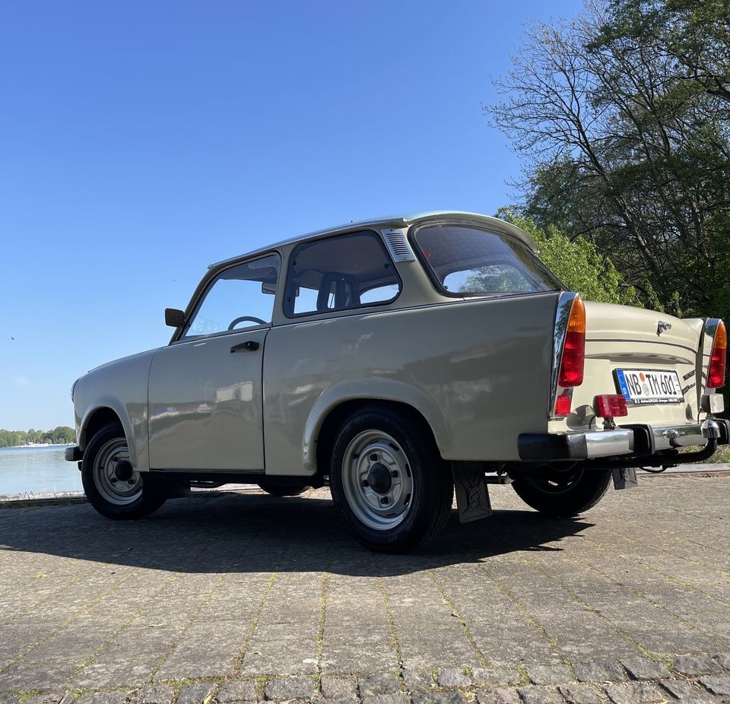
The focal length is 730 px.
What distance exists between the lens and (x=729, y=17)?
899 inches

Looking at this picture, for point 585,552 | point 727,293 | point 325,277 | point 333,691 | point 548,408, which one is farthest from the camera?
point 727,293

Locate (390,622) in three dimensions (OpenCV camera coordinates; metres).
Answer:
(0.10, 1.10, 2.95)

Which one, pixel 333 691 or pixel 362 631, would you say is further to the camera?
pixel 362 631

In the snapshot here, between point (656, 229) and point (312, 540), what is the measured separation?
85.6ft

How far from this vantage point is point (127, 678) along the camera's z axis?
94.8 inches

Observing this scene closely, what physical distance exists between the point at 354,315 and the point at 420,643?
2.25m

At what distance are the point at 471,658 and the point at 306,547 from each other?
90.1 inches

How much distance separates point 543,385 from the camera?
3.57m

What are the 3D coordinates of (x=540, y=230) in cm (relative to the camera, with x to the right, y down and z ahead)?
(567, -392, 2347)

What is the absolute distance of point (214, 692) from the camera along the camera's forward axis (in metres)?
2.26

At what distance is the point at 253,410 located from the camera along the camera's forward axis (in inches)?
193

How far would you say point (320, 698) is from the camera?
2205 mm

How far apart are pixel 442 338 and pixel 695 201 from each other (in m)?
25.5

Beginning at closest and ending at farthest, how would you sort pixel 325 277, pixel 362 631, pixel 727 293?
pixel 362 631 < pixel 325 277 < pixel 727 293

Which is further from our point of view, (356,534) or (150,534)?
(150,534)

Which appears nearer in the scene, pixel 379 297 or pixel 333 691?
pixel 333 691

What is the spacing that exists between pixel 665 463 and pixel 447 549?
1415 mm

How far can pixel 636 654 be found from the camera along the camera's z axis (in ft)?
8.16

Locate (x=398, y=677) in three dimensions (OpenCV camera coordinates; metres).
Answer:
(0.11, 1.05, 2.35)

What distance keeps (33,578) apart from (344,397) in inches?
80.5

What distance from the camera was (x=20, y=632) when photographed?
303 cm

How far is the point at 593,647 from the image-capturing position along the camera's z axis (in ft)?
8.46
